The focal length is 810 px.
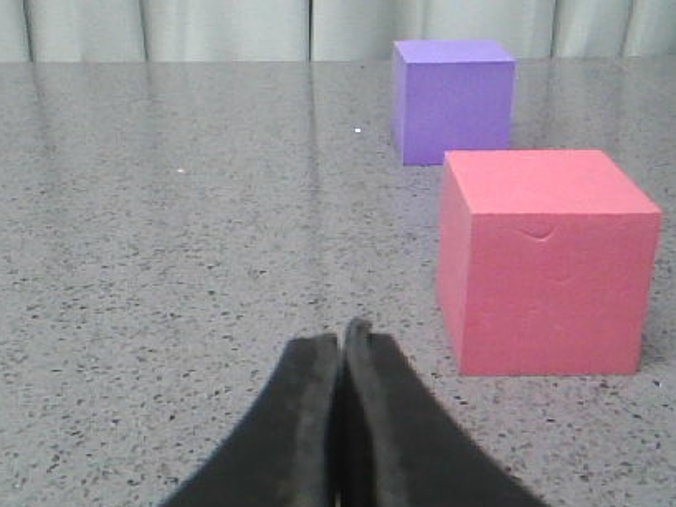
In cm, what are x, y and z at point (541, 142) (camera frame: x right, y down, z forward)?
(12.5, -6.8, 49.7)

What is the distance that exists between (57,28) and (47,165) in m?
0.28

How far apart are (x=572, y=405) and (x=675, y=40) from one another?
55.6 cm

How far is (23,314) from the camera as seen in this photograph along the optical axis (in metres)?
0.31

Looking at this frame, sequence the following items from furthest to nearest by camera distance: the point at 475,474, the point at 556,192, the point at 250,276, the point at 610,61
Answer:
the point at 610,61
the point at 250,276
the point at 556,192
the point at 475,474

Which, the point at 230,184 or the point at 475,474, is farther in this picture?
the point at 230,184

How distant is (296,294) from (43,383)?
0.10m

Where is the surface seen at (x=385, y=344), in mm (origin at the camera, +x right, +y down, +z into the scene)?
(7, 13, 116)

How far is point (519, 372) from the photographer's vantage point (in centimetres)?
27.4

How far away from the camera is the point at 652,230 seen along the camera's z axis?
0.824ft

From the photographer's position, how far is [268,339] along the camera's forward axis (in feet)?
0.97

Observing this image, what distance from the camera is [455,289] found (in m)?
0.28

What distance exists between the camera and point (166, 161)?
469 millimetres

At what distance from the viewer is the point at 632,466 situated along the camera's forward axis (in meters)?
0.24

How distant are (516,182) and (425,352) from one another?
2.66 inches

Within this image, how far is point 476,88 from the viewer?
17.36 inches

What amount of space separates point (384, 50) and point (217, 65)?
0.489ft

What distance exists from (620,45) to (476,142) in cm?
33.4

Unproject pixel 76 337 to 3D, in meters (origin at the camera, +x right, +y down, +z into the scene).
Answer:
(-0.095, 0.030, 0.298)

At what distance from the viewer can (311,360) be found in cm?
11.1

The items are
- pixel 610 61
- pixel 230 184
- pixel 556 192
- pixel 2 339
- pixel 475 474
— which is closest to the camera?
pixel 475 474

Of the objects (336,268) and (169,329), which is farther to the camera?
(336,268)

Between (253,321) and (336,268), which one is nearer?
(253,321)
